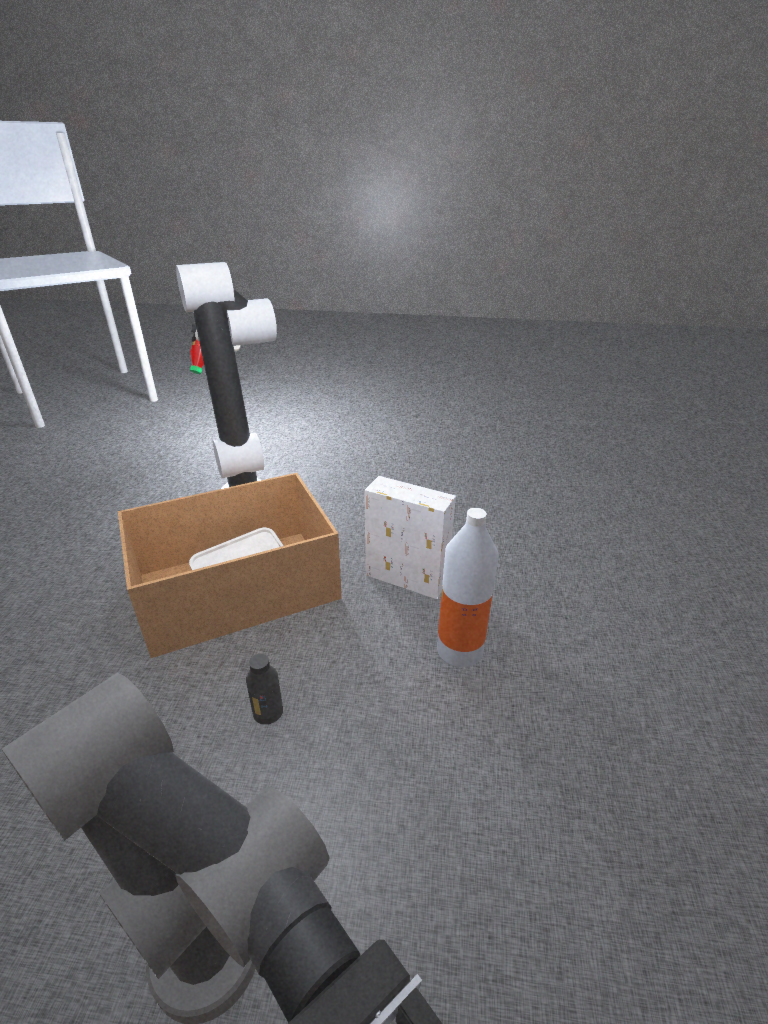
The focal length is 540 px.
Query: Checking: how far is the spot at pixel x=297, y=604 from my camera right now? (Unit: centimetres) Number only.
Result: 109.4
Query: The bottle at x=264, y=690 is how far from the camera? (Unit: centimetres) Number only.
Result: 84.4
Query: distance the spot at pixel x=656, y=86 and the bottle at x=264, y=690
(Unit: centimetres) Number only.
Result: 301.1
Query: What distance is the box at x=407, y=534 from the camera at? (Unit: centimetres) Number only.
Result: 108.6
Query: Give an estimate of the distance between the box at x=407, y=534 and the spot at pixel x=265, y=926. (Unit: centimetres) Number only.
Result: 72.7
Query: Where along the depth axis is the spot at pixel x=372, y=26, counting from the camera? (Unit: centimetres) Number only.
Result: 241.8
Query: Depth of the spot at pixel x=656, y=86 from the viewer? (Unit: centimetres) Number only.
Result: 240.3
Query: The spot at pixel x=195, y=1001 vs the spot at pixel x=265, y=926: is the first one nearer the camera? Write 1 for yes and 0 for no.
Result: 0
